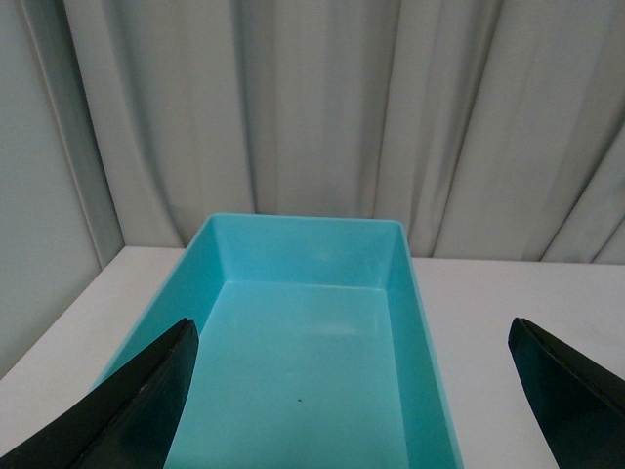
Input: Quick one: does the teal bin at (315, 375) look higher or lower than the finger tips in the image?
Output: lower
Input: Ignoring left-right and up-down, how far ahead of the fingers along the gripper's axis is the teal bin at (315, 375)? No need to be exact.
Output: 0.20m
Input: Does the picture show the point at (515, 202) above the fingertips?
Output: yes
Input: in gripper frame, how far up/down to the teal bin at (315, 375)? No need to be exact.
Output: down 0.25m
